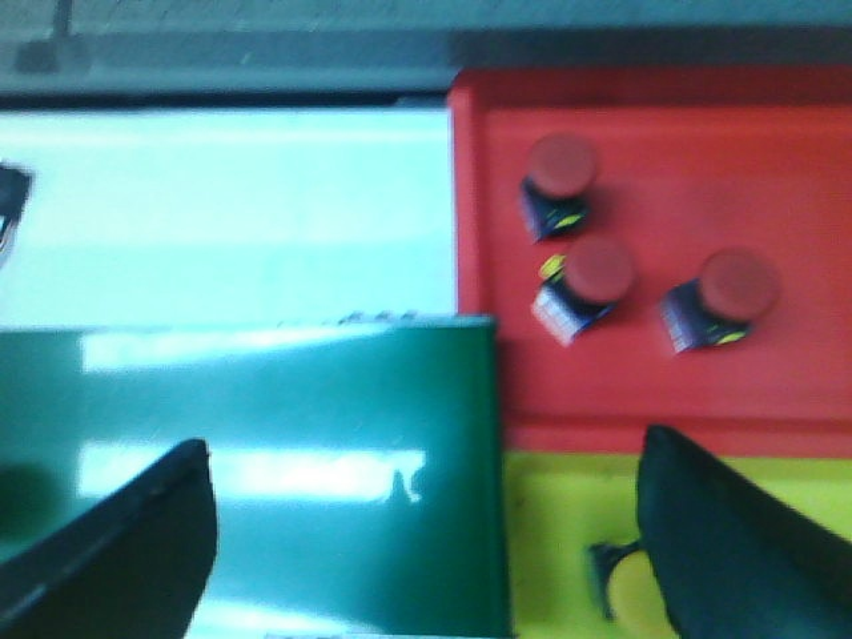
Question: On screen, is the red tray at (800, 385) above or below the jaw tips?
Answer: The red tray at (800, 385) appears above the jaw tips in the frame.

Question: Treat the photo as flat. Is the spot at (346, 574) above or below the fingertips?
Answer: The spot at (346, 574) appears below the fingertips in the photo.

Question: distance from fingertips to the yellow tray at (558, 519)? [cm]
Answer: My estimate: 27.2 cm.

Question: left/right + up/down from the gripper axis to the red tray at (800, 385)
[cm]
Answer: It's 21.6 cm right and 10.5 cm down.

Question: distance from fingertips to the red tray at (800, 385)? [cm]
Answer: My estimate: 33.7 cm.

